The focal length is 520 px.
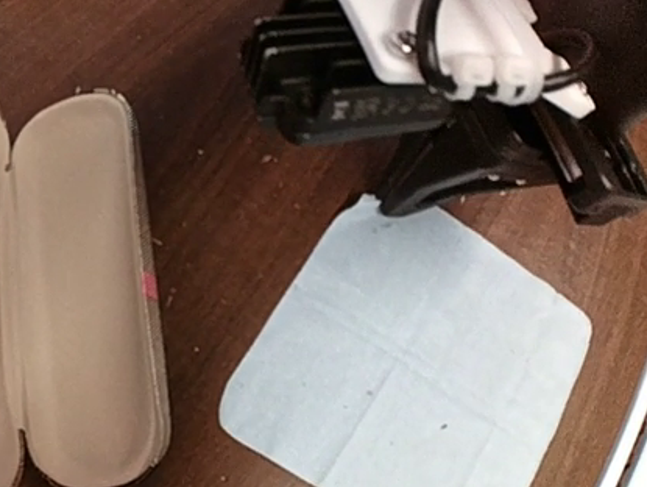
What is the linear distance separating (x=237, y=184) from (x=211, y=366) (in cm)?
7.9

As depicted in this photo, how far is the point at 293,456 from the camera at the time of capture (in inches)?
7.69

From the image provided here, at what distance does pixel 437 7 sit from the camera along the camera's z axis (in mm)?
112

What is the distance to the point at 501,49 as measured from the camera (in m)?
0.115

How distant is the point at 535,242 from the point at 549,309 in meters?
0.034

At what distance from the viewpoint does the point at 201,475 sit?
0.186 m

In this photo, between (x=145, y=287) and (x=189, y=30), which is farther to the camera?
(x=189, y=30)

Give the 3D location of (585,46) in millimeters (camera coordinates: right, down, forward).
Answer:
(78, -58, 135)

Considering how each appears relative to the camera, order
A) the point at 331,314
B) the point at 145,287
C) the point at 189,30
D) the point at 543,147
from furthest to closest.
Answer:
1. the point at 189,30
2. the point at 331,314
3. the point at 145,287
4. the point at 543,147

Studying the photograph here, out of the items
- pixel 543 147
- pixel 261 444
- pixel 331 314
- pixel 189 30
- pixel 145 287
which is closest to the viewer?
pixel 543 147

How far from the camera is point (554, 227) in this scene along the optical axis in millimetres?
255

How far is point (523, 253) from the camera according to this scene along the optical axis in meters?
0.246

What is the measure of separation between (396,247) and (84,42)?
0.186 m

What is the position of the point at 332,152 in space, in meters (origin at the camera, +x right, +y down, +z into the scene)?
(0.005, -0.042, 0.243)

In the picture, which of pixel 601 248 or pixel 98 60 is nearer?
pixel 98 60

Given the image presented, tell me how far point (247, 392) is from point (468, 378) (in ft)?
0.316

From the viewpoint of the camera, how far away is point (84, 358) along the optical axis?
17.7 centimetres

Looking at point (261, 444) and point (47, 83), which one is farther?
point (47, 83)

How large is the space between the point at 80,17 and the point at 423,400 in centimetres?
25.5

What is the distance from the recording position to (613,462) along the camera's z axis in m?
0.221

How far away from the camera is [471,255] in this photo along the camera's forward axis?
0.240 meters

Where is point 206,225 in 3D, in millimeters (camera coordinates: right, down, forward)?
(-50, -8, 219)

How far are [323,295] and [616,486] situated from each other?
17.8cm
